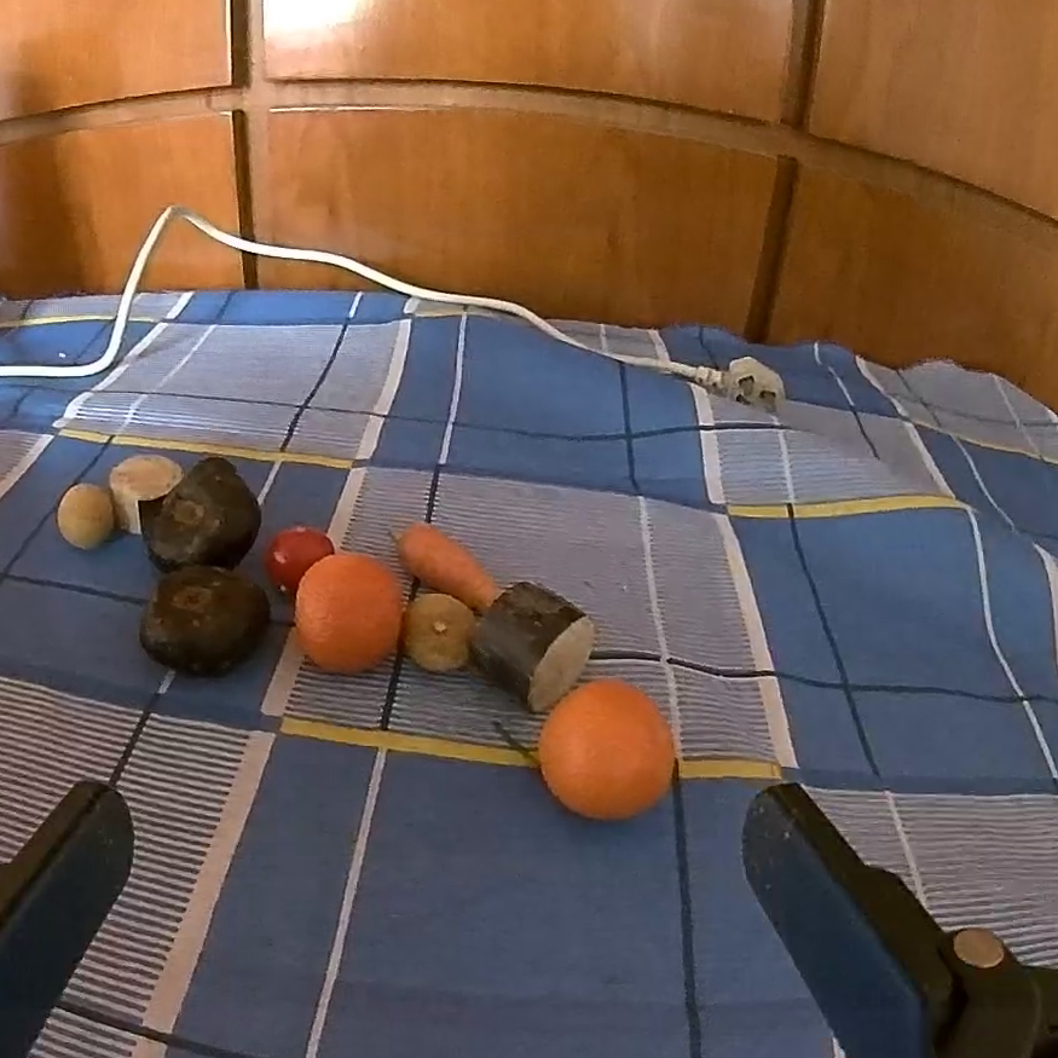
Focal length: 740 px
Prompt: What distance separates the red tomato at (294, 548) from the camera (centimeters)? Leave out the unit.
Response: 27.3

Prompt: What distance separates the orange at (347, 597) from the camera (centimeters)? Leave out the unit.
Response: 23.5

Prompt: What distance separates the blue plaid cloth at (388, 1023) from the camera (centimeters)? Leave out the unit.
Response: 15.5

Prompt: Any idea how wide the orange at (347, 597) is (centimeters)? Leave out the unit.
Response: 3.4

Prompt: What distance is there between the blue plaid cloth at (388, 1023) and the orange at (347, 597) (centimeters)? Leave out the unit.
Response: 13.0

